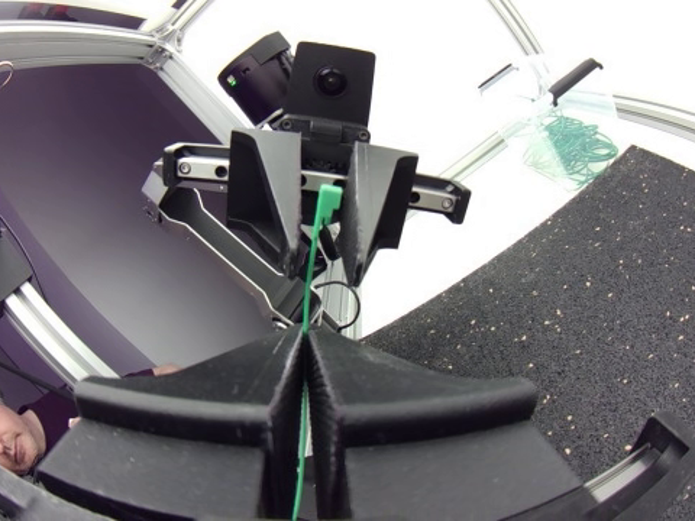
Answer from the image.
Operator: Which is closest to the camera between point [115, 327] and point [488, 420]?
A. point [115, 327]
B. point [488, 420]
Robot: B
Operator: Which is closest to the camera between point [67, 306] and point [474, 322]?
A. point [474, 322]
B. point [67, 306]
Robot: A
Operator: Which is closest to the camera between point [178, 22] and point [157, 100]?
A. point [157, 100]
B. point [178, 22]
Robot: B
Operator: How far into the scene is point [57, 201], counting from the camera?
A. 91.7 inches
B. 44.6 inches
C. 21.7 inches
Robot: B
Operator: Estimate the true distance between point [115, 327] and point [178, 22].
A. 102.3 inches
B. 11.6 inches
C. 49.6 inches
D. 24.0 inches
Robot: C
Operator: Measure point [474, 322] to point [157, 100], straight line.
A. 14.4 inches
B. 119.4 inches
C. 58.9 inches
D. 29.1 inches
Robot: B
